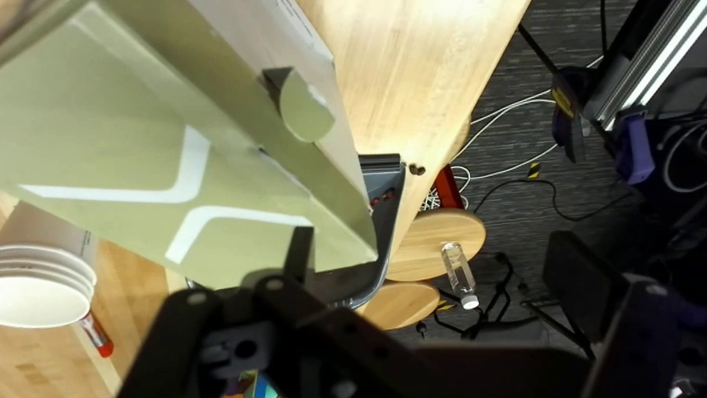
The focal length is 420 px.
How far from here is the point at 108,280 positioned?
0.506m

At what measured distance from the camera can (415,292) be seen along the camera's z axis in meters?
1.356

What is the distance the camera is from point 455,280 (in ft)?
3.572

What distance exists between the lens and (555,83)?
54.8 cm

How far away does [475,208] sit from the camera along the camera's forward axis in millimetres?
2129

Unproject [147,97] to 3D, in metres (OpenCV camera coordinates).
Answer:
(-0.065, -0.032, 0.135)

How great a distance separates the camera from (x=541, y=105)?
166.7 centimetres

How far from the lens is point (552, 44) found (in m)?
1.427

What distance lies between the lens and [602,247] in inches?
104.60

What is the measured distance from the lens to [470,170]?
189.4 cm

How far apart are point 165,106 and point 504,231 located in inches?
93.75

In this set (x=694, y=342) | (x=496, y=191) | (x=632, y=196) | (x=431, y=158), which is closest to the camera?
(x=694, y=342)

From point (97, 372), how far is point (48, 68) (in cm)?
73.6

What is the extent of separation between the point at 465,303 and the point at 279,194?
3.186 ft

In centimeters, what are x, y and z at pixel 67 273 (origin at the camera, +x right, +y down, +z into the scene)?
(-21.1, 5.5, 31.3)

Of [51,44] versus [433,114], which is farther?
[433,114]

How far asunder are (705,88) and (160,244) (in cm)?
54.5

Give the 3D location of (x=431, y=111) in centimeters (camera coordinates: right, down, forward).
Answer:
(6.9, -7.9, 37.7)

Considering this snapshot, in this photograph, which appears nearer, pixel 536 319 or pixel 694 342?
pixel 694 342

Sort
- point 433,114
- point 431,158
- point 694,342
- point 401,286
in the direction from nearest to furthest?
point 694,342
point 433,114
point 431,158
point 401,286

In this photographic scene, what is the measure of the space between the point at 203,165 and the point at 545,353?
129 millimetres

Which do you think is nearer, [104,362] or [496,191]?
[104,362]

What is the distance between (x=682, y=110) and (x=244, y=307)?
54.7cm
